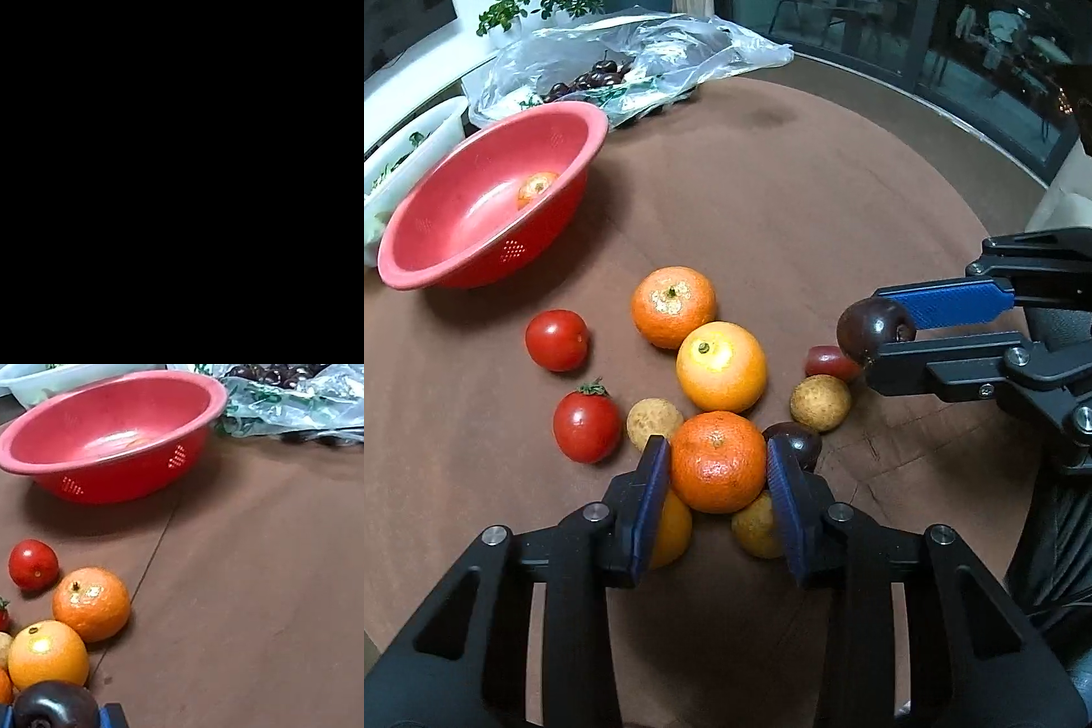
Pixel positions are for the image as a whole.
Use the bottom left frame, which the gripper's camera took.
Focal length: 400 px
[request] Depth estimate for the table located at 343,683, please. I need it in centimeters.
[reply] 16.7 cm
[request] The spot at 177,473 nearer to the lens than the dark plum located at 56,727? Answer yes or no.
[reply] no
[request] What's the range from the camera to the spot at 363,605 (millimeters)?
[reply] 196 mm
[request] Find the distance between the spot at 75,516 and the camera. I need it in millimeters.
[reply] 274 mm
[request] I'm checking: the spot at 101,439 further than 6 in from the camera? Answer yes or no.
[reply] yes
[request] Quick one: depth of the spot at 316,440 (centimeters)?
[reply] 31.0 cm
